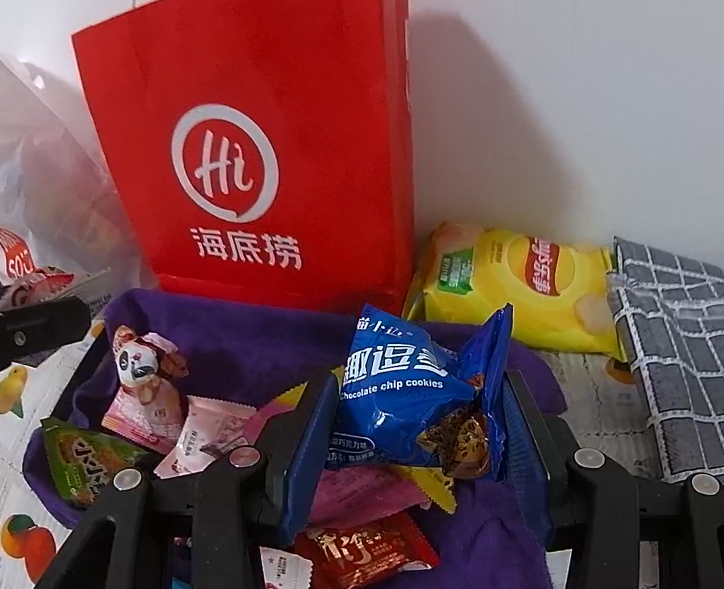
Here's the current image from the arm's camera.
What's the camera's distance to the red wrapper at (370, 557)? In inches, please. 7.3 inches
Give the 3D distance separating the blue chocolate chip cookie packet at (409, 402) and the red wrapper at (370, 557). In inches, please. 5.6 inches
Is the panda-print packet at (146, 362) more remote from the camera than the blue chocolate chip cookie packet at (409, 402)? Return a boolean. true
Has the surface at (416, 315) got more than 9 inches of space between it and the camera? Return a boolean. true
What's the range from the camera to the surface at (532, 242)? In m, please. 0.321 metres
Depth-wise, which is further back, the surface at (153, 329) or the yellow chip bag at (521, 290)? the surface at (153, 329)
